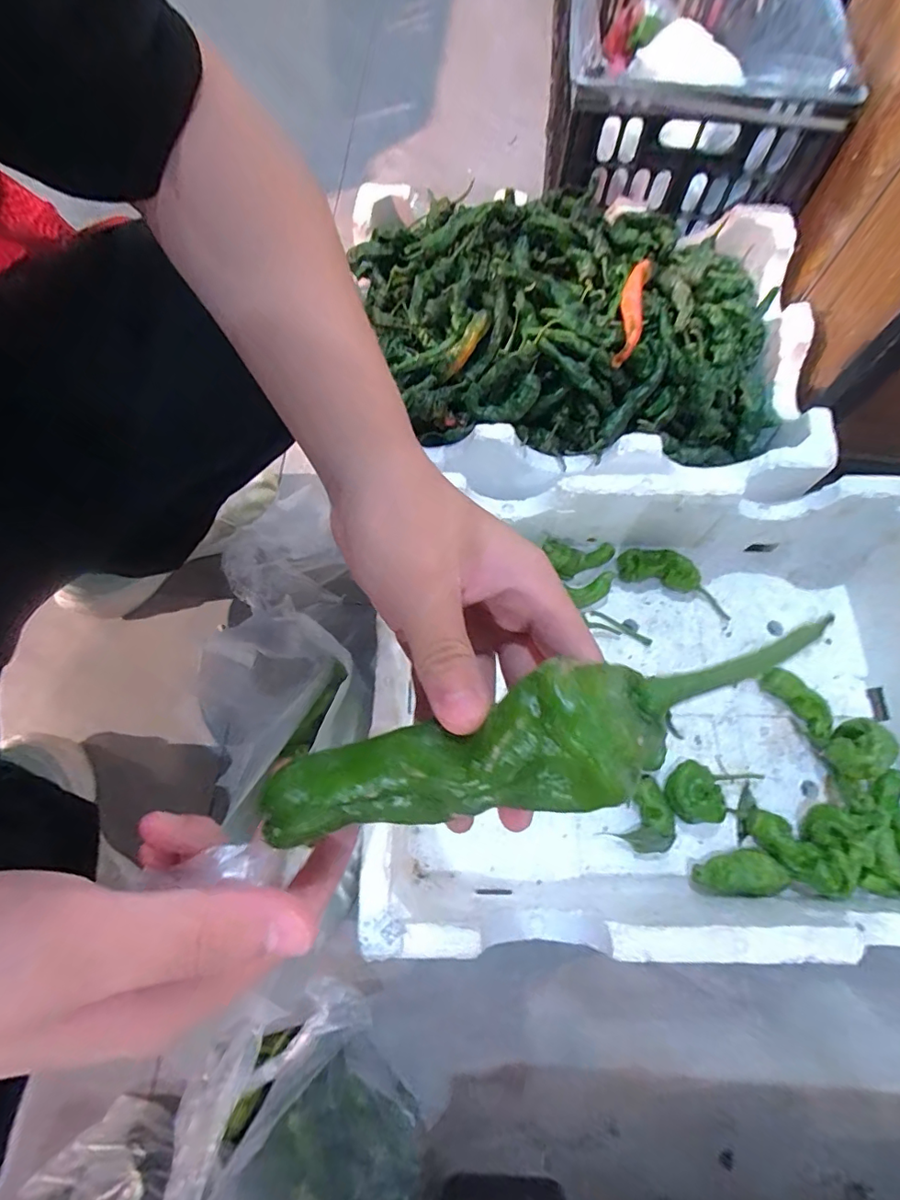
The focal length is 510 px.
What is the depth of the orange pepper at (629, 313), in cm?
58.5
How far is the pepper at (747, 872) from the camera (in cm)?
52.7
